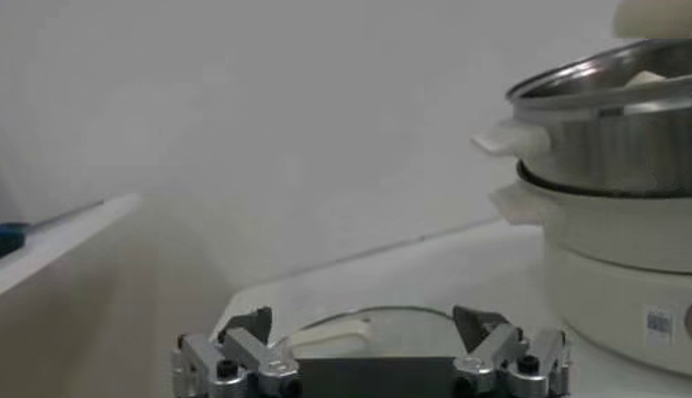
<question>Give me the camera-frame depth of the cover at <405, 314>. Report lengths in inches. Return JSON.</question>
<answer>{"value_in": 20.6}</answer>
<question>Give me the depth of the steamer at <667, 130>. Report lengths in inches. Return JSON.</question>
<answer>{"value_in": 10.5}</answer>
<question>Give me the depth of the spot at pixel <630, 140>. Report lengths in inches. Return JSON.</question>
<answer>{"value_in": 11.2}</answer>
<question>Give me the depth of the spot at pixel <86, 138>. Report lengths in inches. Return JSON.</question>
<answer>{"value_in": 27.7}</answer>
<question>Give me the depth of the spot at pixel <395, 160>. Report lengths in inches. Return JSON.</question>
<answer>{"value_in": 27.5}</answer>
